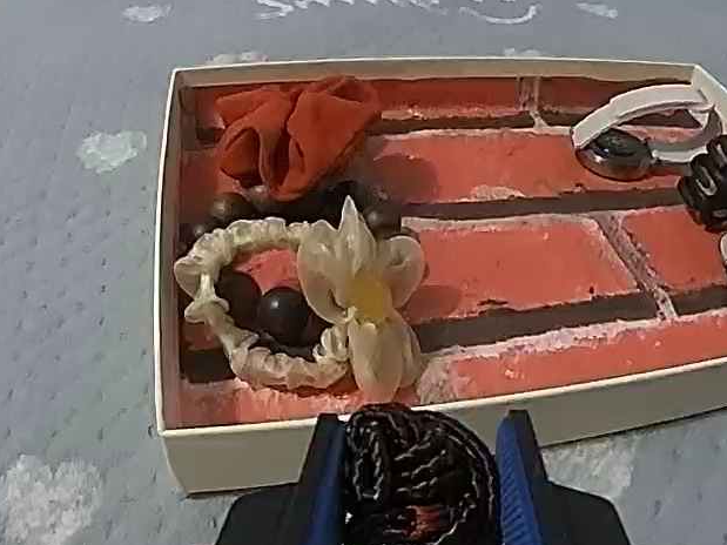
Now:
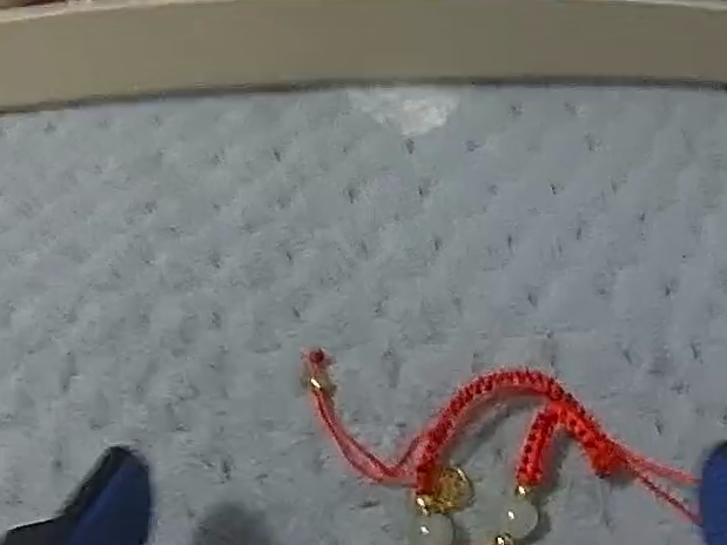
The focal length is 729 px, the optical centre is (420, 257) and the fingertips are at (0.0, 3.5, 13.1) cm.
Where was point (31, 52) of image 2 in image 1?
[243, 454]
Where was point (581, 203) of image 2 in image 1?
out of view
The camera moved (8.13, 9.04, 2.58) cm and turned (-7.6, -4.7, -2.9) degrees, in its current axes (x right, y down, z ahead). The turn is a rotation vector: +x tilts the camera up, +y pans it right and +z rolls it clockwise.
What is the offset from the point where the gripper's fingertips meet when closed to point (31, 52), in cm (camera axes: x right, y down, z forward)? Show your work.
In image 1: (243, 454)
Lens distortion: too large to triangulate
Depth by eye ≈ 19.1 cm
Right of the camera ≈ -11.8 cm
Down from the camera ≈ -6.2 cm
From the fingertips = (right, down, depth) − fingertips = (-11.8, -6.2, 19.1) − (0.0, 3.5, 13.1) = (-11.8, -9.7, 6.0) cm
Would the fingertips close on that exact spot? no
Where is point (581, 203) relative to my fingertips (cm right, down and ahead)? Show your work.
In image 1: out of view, so can't triangulate
Depth by eye ≈ 19.4 cm
Right of the camera = (x − centre x) × depth ÷ focal length = (581 − 420) × 19.4 ÷ 729 = 4.3 cm
Down from the camera = (y − centre y) × depth ÷ focal length = (203 − 257) × 19.4 ÷ 729 = -1.4 cm
From the fingertips = (right, down, depth) − fingertips = (4.3, -1.4, 19.4) − (0.0, 3.5, 13.1) = (4.3, -4.9, 6.3) cm
Would the fingertips close on that exact spot? no
